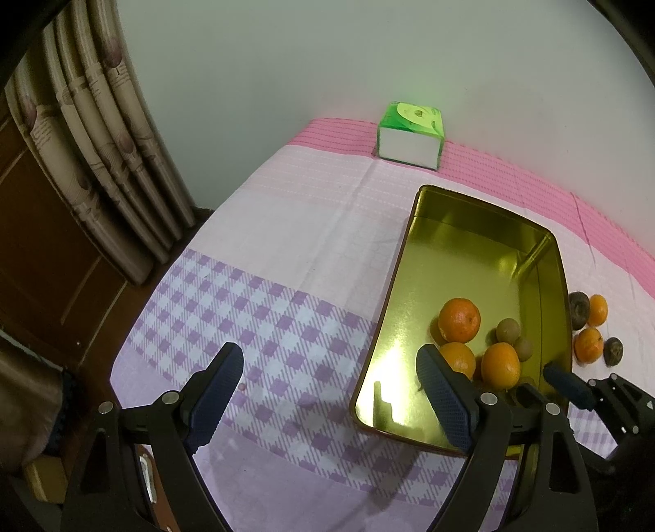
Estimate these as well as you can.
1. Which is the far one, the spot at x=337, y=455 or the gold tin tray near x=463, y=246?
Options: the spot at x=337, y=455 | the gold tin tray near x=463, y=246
the gold tin tray near x=463, y=246
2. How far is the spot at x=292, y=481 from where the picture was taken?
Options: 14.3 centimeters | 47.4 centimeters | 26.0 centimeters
14.3 centimeters
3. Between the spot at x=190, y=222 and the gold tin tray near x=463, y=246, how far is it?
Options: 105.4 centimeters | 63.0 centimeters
105.4 centimeters
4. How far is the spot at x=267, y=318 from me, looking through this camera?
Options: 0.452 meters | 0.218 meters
0.218 meters
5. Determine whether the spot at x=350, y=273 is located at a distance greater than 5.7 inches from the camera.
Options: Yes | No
Yes
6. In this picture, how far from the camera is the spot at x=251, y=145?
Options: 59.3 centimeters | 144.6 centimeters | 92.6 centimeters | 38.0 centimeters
59.3 centimeters
